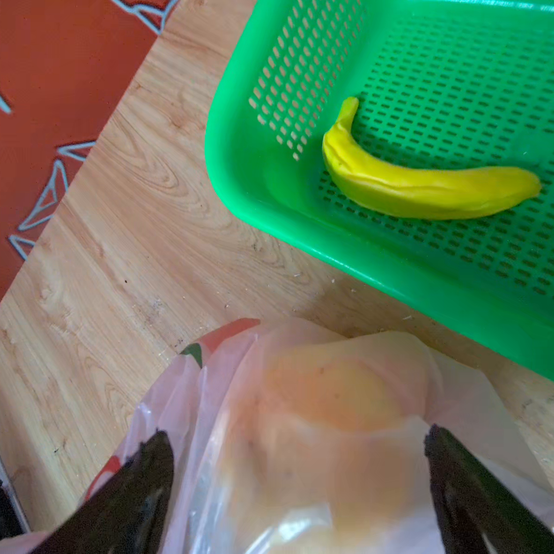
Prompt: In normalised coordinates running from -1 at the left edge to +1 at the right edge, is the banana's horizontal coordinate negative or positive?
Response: positive

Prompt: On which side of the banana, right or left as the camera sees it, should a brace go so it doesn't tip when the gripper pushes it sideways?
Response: right

